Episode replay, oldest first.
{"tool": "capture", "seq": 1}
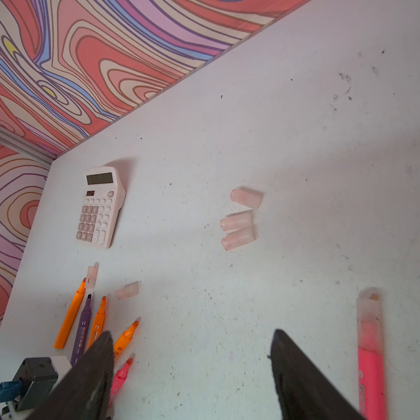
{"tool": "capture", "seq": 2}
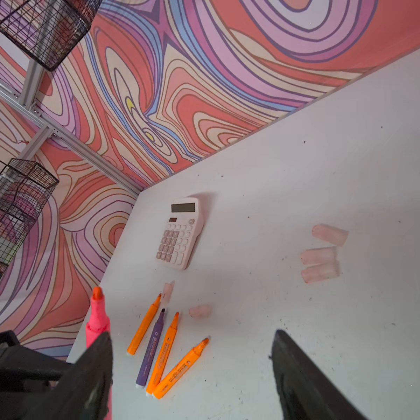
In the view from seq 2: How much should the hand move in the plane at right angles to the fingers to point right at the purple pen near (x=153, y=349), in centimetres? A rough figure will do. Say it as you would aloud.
left six centimetres and down thirty-one centimetres
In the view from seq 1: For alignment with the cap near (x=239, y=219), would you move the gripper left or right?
right
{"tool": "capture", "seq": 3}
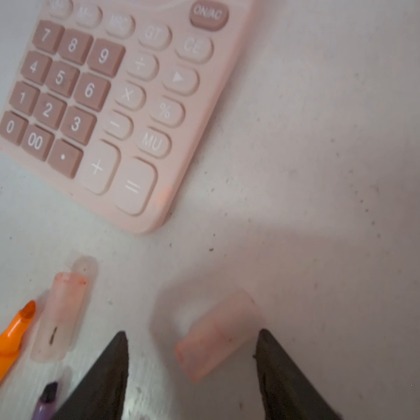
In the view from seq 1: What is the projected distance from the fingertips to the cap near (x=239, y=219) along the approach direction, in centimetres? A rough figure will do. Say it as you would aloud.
eighteen centimetres
